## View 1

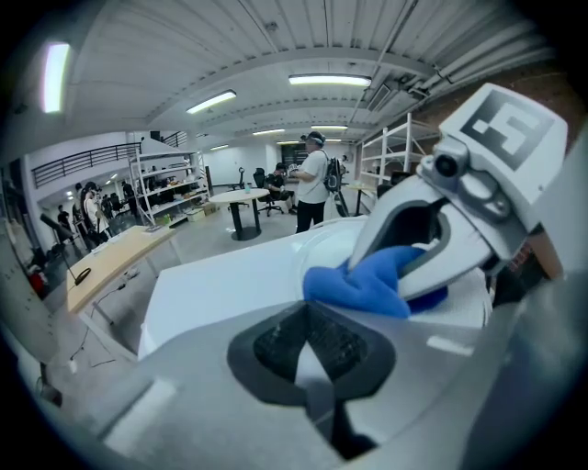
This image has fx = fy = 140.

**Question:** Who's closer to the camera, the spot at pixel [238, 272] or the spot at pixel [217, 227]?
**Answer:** spot at pixel [238, 272]

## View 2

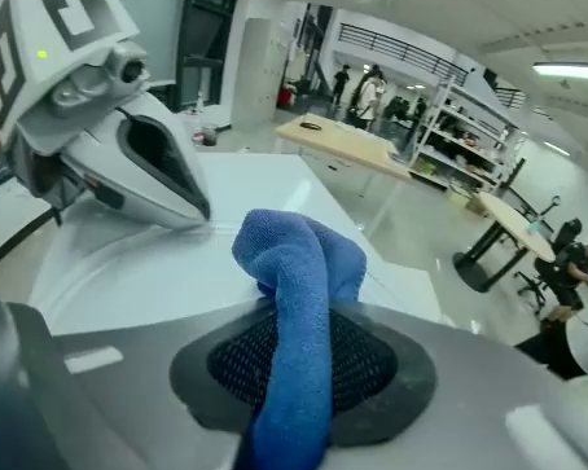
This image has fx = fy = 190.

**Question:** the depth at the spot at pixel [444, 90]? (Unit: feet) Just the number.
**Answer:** 6.6

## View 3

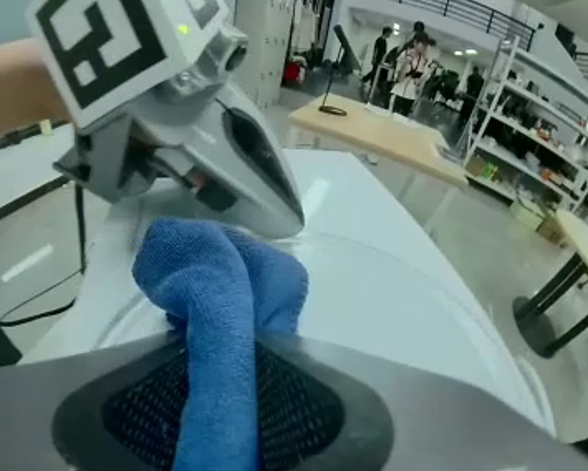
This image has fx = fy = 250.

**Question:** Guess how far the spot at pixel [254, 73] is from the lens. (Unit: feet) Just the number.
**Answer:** 8.7

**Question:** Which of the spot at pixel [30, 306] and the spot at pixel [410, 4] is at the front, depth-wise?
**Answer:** spot at pixel [30, 306]

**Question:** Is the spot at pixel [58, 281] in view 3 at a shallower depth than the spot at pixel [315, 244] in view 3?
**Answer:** no

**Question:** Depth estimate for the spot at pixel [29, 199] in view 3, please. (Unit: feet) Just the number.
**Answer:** 3.8

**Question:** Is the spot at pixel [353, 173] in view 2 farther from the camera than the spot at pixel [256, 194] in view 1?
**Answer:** yes

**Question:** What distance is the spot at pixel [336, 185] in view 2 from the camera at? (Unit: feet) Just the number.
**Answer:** 7.6

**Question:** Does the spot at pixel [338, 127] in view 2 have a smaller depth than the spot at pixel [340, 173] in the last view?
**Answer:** no

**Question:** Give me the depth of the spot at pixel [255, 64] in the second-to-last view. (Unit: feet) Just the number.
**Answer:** 7.1

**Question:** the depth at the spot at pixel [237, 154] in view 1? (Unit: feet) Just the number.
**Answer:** 15.9

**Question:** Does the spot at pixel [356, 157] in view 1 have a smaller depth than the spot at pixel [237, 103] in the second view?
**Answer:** no

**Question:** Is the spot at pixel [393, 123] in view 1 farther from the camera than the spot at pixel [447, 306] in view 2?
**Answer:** yes

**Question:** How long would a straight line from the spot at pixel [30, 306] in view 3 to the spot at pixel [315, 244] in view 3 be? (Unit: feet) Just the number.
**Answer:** 5.1

